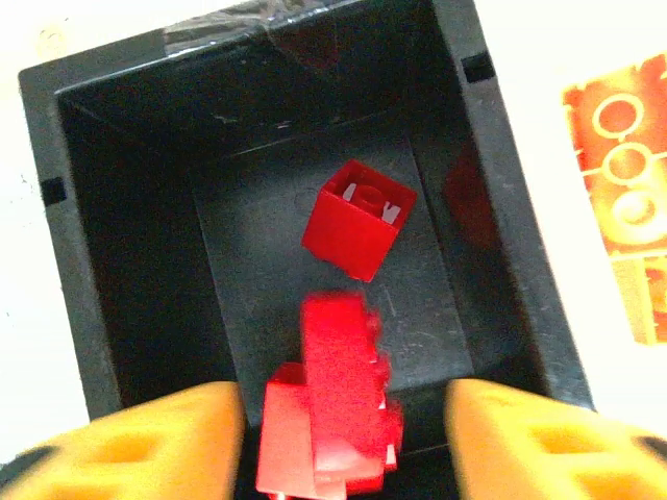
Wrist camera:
Question: Can you measure pixel (609, 454) to pixel (410, 472) (cm)?
Answer: 11.3

Question: What's the distance to pixel (410, 472) from the camera position (cm)?
Answer: 15.8

Question: How far off is pixel (399, 95) from whoever took this picture (cm)?
Answer: 15.8

Question: Find the distance between pixel (487, 245) and the camera. Use cm.
Answer: 10.9

Question: Which is nearer in depth, pixel (533, 230) or pixel (609, 454)?
Answer: pixel (609, 454)

Question: Distance from camera to pixel (476, 351): does it exceed 40 centimetres? (yes/no)
Answer: no

